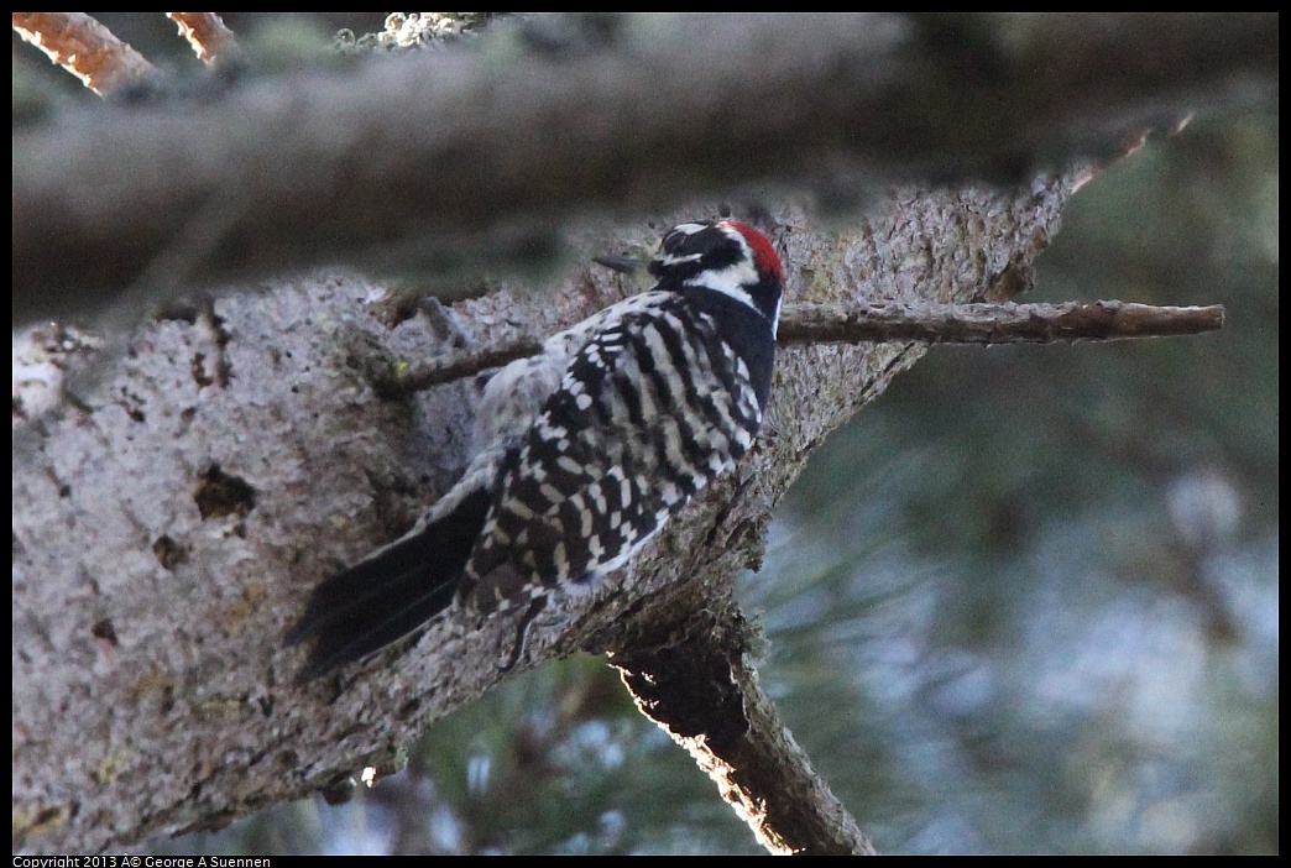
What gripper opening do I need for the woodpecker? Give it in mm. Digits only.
51

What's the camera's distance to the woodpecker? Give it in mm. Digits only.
458

